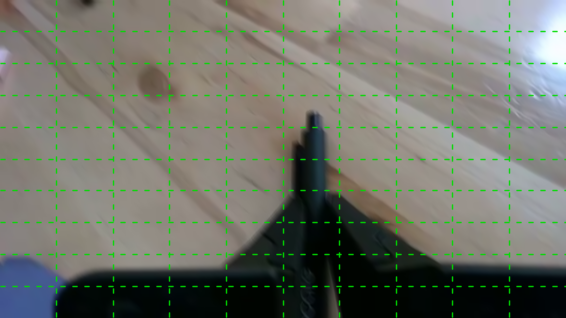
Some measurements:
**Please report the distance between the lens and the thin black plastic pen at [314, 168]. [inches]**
4.1

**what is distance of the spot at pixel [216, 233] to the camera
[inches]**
4.2

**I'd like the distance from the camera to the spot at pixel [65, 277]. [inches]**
4.2

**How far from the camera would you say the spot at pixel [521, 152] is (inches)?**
4.1

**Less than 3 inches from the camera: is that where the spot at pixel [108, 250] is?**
nope

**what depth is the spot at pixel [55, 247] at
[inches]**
4.5

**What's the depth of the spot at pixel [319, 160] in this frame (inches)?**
4.2

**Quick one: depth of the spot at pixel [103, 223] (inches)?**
4.5

